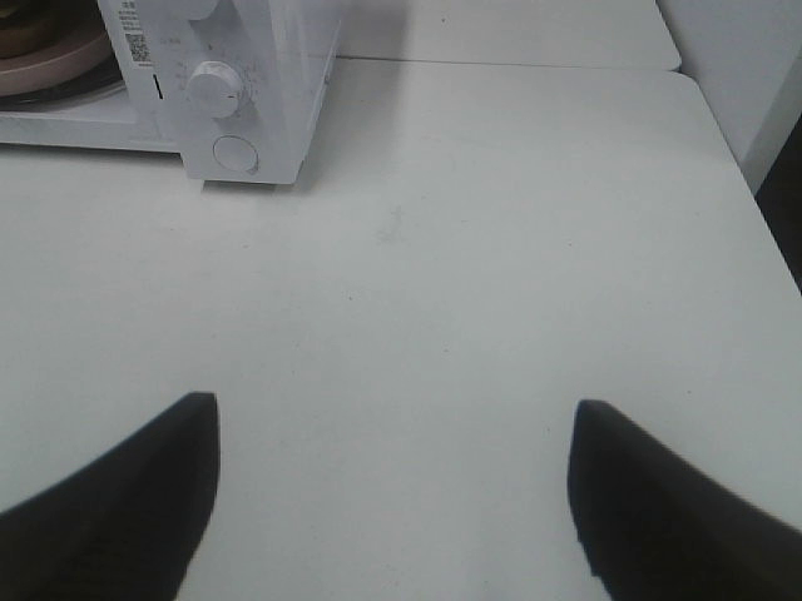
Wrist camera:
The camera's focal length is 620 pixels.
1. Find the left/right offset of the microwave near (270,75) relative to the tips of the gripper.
8.6 centimetres to the left
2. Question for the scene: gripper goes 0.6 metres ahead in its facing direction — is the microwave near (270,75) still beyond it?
Nope
